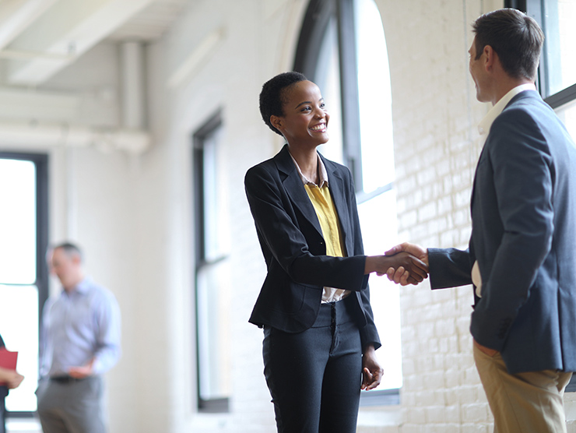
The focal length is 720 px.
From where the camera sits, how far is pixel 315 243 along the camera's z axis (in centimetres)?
215

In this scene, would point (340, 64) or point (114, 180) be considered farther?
point (114, 180)

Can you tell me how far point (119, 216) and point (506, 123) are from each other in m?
6.80

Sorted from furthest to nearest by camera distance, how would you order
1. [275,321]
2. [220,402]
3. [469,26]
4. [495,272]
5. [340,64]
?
1. [220,402]
2. [340,64]
3. [469,26]
4. [275,321]
5. [495,272]

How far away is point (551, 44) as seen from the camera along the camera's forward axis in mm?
3062

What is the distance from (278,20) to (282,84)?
125 inches

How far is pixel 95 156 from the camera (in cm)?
807

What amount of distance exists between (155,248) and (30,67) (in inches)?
88.0

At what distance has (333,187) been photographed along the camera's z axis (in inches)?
90.5

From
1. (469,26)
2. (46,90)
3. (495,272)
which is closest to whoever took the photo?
(495,272)

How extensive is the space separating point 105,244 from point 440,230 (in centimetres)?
531

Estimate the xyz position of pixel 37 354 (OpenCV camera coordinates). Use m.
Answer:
(-2.63, 1.45, 7.52)

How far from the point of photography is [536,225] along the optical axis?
63.0 inches

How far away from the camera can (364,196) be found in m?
4.40

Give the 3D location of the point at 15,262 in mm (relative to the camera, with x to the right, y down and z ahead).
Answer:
(-2924, 496, 7684)

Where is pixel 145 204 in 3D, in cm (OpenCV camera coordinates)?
(-159, -13, 800)

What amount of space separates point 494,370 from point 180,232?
19.0 feet

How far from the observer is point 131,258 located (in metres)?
8.03

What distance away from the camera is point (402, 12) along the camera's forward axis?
3.85 metres

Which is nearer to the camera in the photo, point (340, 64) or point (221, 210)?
point (340, 64)

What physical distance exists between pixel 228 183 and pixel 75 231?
99.6 inches

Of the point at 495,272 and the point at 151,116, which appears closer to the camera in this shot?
the point at 495,272

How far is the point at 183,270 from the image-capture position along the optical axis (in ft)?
23.6
